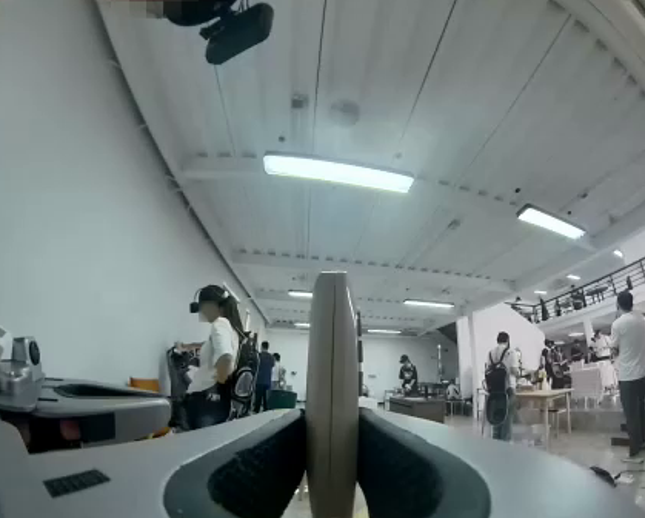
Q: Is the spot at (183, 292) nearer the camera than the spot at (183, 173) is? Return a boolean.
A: False
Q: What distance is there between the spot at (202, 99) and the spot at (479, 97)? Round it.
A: Close to 2.2 m.
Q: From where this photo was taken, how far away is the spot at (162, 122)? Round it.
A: Around 1.8 m.
